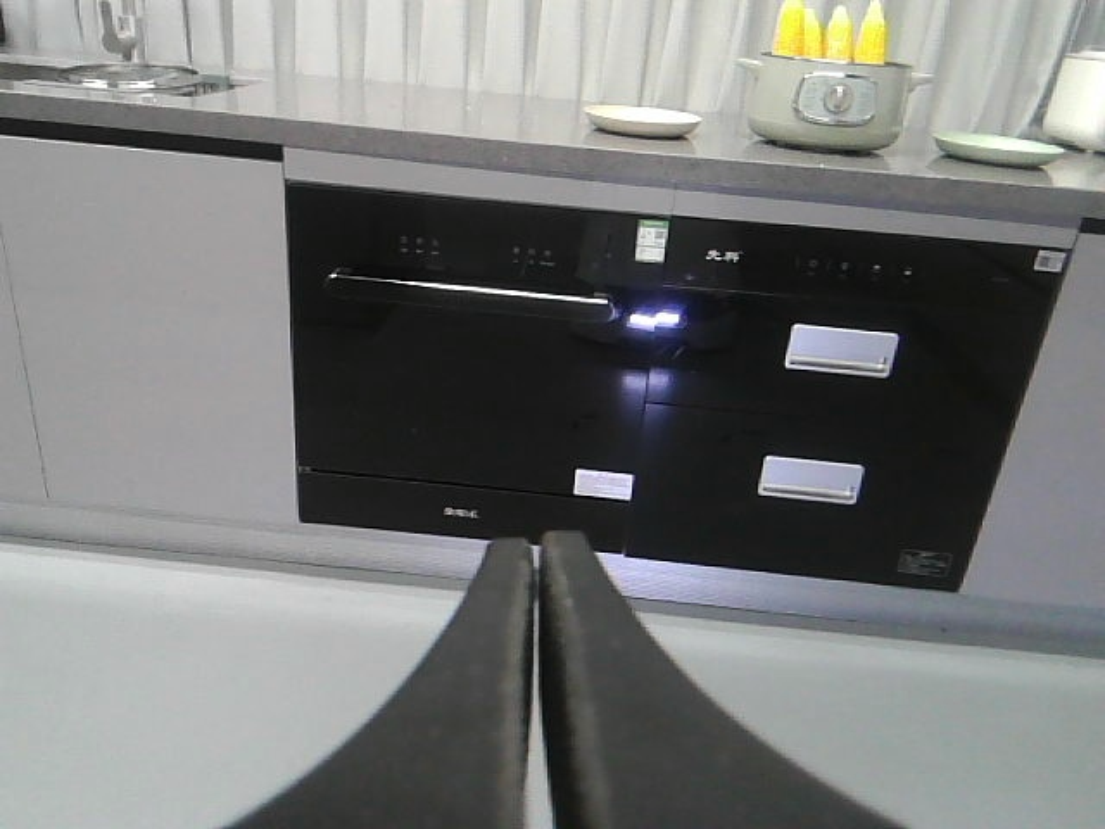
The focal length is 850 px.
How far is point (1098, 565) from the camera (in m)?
1.476
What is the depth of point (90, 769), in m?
1.161
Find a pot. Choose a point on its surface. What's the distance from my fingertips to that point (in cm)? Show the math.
Where the fingertips would meet: pixel (533, 592), depth ≈ 12.0 cm
Pot: pixel (822, 104), depth ≈ 129.5 cm
Ahead = object depth - fingertip depth = 129.5 - 12.0 = 117.5 cm
Right of the fingertips ≈ 44.0 cm
Down from the fingertips ≈ -44.8 cm
Straight-line distance = sqrt(ahead^2 + right^2 + down^2) = sqrt(117.5^2 + 44.0^2 + (-44.8)^2) = 133.2 cm
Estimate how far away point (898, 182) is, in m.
1.222
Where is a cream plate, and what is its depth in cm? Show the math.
Position in the image: (646, 121)
Edge pixels: (589, 117), (695, 126)
Size in the image = sqrt((695 - 589)^2 + (126 - 117)^2) = 106 px
Physical size ≈ 17.1 cm
Depth = focal length * physical size / size in the image = 850 * 17.1 / 106 = 137.1 cm
